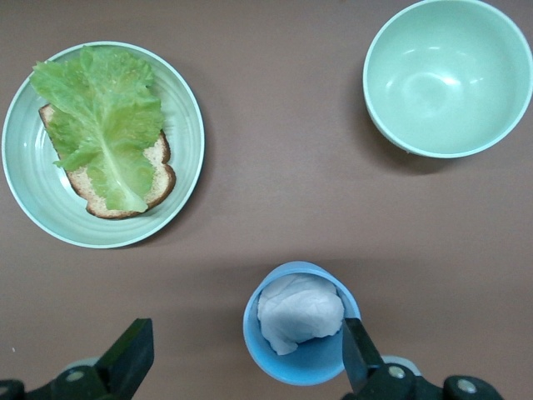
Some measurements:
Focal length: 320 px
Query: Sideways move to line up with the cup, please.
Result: It's 0.044 m right.
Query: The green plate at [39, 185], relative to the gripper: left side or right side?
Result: Easy: left.
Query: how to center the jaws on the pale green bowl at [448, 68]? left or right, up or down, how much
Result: Needs 0.177 m right and 0.176 m up to point at the pale green bowl at [448, 68].
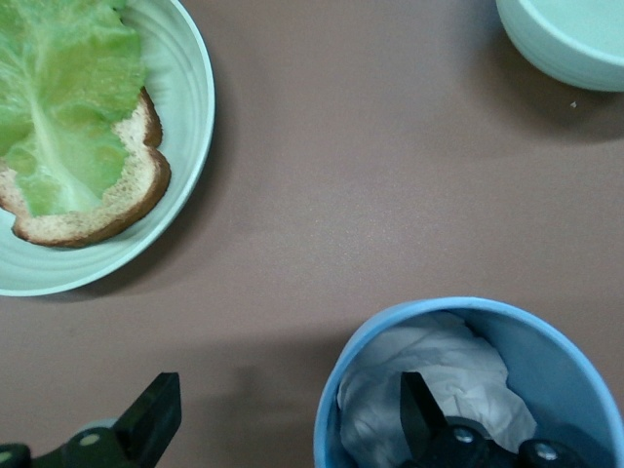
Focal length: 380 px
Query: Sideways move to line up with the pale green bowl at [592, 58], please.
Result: It's 0.126 m right.
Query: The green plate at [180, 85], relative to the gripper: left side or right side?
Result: Easy: left.
